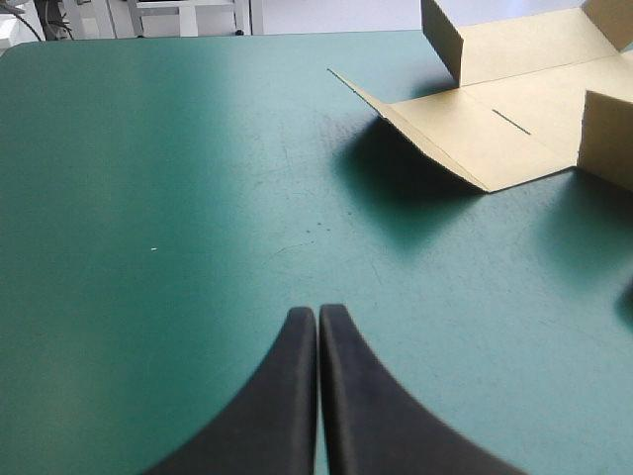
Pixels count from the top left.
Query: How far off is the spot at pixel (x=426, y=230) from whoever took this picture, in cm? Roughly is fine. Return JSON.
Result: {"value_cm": 41}
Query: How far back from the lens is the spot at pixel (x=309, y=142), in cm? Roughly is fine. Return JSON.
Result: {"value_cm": 51}
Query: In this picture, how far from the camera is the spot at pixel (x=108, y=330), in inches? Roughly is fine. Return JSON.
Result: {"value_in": 13}
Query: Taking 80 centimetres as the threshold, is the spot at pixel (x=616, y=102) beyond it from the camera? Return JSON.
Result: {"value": false}
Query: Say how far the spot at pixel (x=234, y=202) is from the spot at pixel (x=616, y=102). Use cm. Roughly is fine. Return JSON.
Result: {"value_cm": 34}
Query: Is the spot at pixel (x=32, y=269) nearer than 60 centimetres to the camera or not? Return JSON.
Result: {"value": true}
